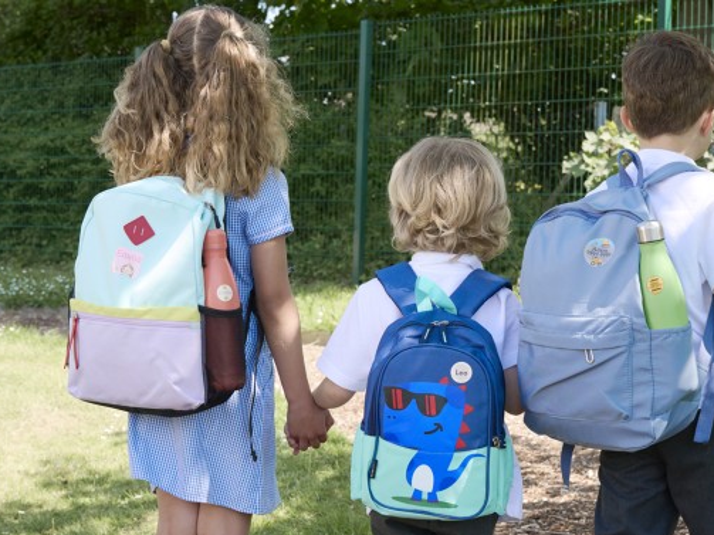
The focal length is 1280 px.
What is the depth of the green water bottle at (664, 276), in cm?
248.8
